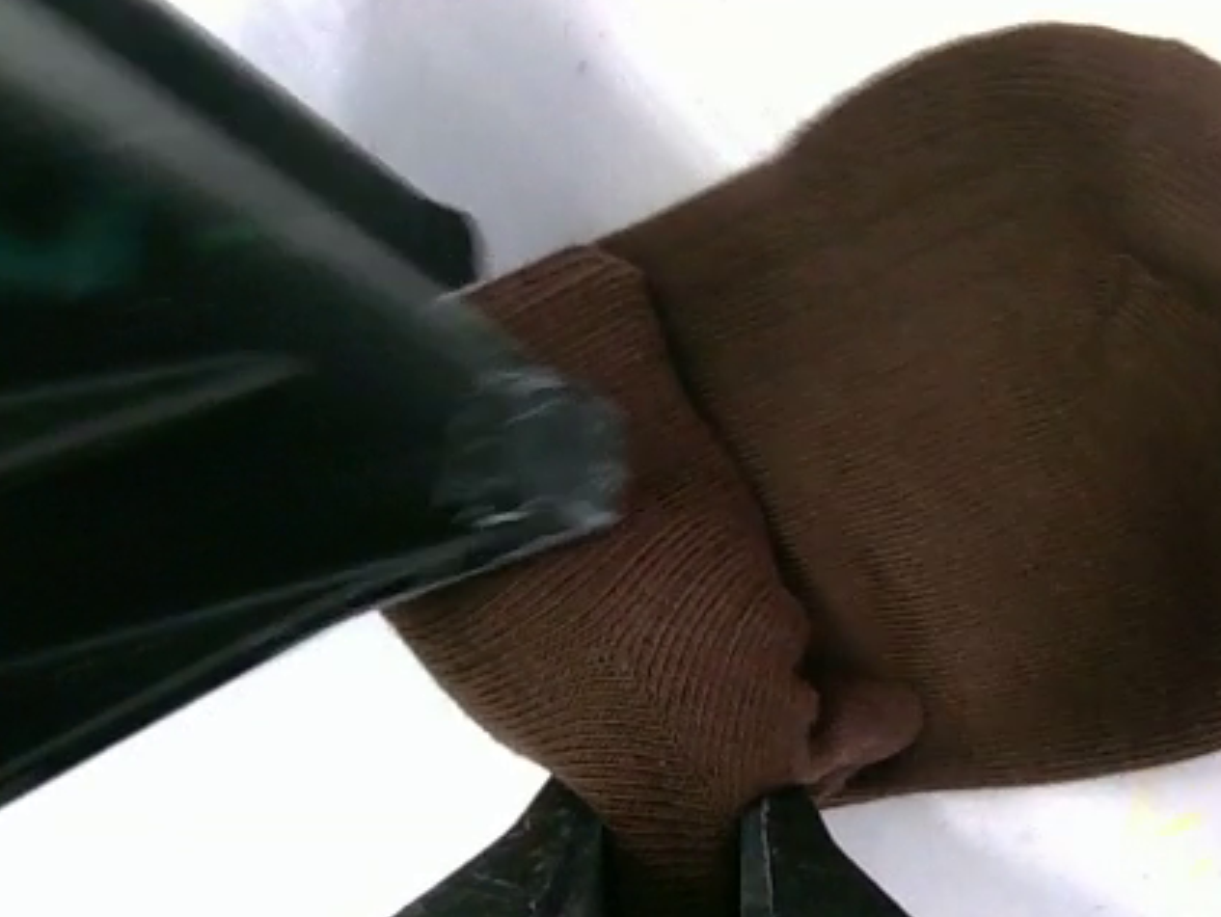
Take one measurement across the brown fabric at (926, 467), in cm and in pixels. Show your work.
True size ≈ 8.1 cm
Edges: (752, 171), (1106, 771)
Size in the image = sqrt((1106 - 752)^2 + (771 - 171)^2) = 697 px
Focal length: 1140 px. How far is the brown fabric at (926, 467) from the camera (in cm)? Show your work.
Distance from the camera = focal length * true size / size in the image = 1140 * 8.1 / 697 = 13.2 cm
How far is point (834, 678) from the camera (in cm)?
13.6
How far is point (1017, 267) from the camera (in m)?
0.122
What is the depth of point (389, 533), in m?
0.099
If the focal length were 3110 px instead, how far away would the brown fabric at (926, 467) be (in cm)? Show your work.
Distance from the camera = focal length * true size / size in the image = 3110 * 8.1 / 697 = 36.1 cm
